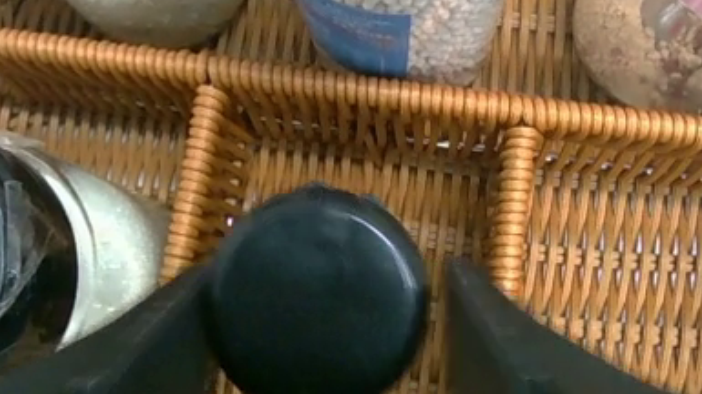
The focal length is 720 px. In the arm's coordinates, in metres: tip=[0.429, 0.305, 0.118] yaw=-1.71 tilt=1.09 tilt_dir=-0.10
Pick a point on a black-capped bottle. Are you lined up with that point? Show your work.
Black-capped bottle: at (314, 296)
Spot straight below the gripper: (329, 277)
Offset right in the image ~ 0.001 m
Offset up in the image ~ -0.005 m
Image right, in the arm's axes = (cos(yaw), sin(yaw)) = (cos(-1.71), sin(-1.71)) = (-0.139, -0.990)
Image up, in the arm's axes = (-sin(yaw), cos(yaw)) = (0.990, -0.139)
Move = offset right * image right + offset up * image up = 0.001 * (-0.139, -0.990) + (-0.005) * (0.990, -0.139) = (-0.005, 0.000) m
Goal = tip + move = (0.429, 0.305) + (-0.005, 0.000) = (0.424, 0.305) m
Length of the move = sqrt((-0.005)**2 + 0.000**2) = 0.005 m
Lined up (within 0.02 m)? 0.005 < 0.02, so yes
